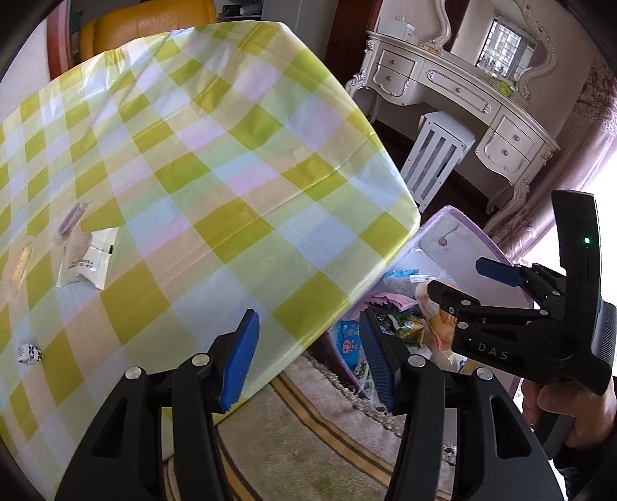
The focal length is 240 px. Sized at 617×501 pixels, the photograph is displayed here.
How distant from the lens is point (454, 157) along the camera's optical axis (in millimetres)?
876

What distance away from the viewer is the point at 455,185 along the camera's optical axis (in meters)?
1.442

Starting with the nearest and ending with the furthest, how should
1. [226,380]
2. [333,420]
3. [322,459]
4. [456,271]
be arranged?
[226,380]
[322,459]
[333,420]
[456,271]

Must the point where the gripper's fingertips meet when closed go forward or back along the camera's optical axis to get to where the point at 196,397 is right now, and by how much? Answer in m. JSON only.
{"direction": "back", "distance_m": 0.077}

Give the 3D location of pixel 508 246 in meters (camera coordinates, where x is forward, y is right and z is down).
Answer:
(0.886, 0.998, -0.049)

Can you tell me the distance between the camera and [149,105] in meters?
0.267

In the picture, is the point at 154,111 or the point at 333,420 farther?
the point at 154,111

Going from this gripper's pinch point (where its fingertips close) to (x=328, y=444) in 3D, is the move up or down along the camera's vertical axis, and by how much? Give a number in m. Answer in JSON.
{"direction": "down", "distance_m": 0.077}

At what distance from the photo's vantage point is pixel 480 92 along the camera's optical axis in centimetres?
70.7

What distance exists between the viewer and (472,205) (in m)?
1.383

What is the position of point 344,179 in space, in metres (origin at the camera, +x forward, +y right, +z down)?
(0.266, 0.042, -0.091)

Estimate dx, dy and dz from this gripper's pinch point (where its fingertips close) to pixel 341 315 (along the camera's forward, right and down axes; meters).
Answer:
(0.063, 0.027, 0.014)

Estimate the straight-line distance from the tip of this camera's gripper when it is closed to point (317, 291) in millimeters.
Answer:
59

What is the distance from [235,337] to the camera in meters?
0.089

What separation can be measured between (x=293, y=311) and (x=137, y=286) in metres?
0.134

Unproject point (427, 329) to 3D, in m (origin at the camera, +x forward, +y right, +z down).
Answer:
(0.306, 0.172, 0.106)

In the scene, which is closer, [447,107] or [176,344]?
[176,344]

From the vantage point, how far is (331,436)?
4.55 inches

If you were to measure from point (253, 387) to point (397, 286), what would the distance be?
24.9 centimetres

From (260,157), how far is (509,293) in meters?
0.449

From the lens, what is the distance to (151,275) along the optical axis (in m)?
0.168

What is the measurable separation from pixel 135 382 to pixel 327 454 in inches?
4.35

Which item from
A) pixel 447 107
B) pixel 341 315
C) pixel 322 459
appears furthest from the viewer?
pixel 447 107

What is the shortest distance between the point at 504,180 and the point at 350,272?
5.632ft

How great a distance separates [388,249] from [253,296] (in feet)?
0.446

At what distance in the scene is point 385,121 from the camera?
1.567m
